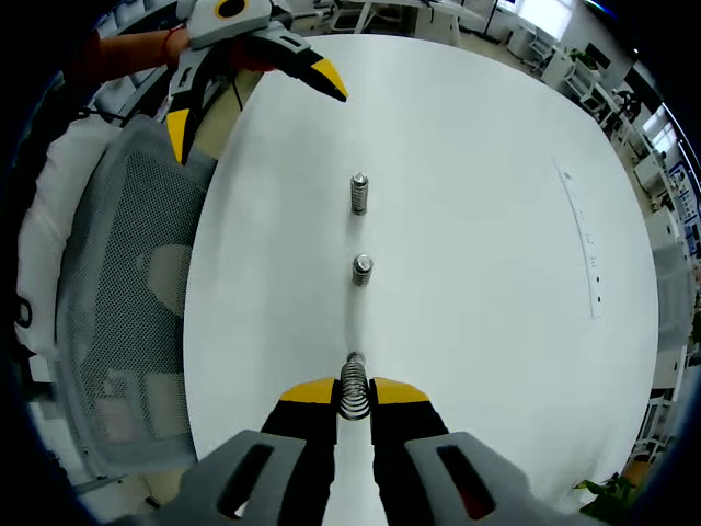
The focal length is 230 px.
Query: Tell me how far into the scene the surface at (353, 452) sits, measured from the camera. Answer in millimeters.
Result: 187
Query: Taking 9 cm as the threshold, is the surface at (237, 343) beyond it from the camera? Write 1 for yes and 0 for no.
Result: 1
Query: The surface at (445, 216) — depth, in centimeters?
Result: 24.6
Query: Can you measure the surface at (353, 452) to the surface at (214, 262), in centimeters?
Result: 26.2
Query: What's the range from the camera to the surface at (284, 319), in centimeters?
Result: 22.1
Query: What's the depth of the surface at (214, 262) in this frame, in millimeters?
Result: 235
